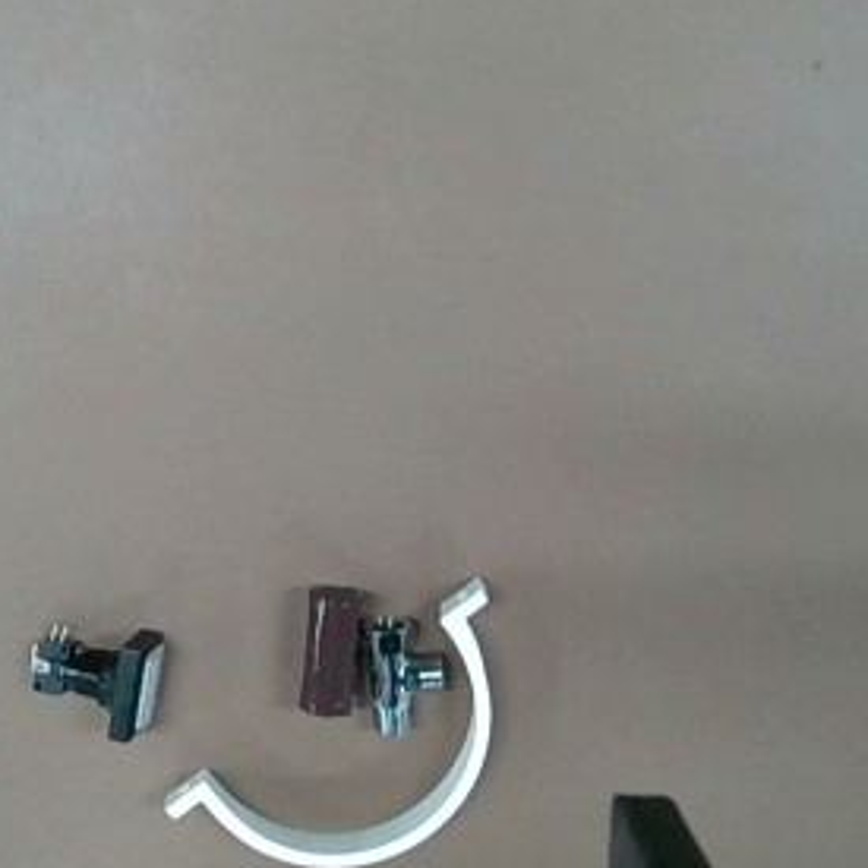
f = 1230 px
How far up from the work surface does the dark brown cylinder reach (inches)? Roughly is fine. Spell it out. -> One inch
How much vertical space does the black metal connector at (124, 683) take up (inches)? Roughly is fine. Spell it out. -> One inch
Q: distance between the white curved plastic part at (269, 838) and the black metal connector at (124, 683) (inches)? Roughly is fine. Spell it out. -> Four inches
